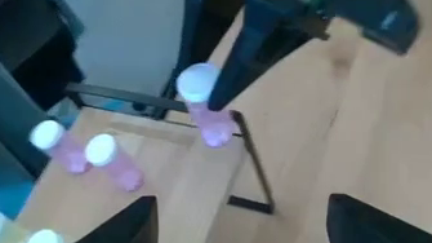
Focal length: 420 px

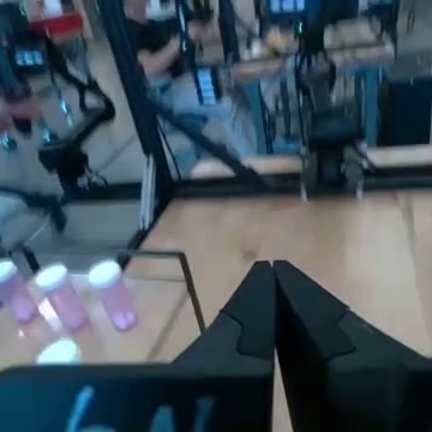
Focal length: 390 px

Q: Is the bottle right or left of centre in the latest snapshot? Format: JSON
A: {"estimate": "left"}
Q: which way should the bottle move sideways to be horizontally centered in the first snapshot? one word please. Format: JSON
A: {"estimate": "right"}
